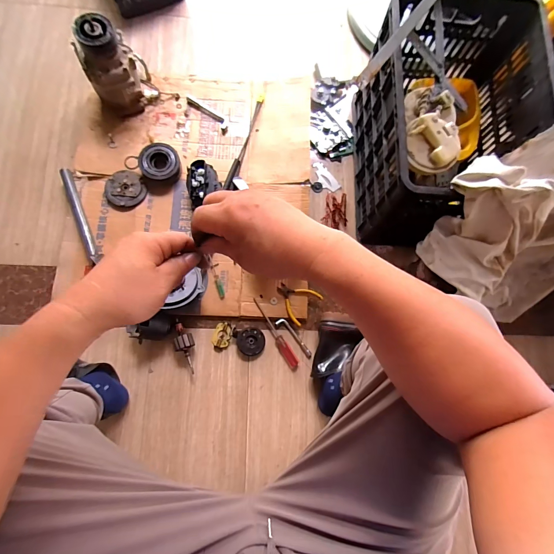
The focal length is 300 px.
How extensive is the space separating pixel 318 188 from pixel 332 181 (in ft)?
0.16

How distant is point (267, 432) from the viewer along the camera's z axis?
0.70 metres

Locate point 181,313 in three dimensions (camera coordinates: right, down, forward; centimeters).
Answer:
(-23.5, 9.3, 74.2)

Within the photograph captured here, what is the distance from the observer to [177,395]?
0.71 meters

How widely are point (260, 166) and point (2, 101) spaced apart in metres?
0.78

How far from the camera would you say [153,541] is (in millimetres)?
304

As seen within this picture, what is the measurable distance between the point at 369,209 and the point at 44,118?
954 mm

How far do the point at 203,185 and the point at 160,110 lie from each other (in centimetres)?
33.3

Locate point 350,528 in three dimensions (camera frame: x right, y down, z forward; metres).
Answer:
(0.086, 0.295, 0.330)

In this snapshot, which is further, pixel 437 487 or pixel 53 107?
pixel 53 107

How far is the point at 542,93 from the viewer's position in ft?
2.26

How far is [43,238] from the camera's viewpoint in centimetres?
80.3

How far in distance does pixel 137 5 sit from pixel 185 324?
3.364ft

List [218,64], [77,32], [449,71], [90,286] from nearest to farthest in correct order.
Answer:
[90,286], [77,32], [449,71], [218,64]

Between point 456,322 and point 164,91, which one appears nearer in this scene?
point 456,322

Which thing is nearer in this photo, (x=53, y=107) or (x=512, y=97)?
(x=512, y=97)

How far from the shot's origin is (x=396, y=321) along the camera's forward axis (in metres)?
0.25

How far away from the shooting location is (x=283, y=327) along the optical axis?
771 mm

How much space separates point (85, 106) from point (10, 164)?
0.26 metres

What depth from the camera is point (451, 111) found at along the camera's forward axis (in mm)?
704

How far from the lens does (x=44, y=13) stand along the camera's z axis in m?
1.02

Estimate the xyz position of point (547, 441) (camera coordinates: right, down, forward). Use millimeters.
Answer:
(199, 122, 214)

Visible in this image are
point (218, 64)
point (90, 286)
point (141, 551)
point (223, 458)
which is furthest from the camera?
point (218, 64)
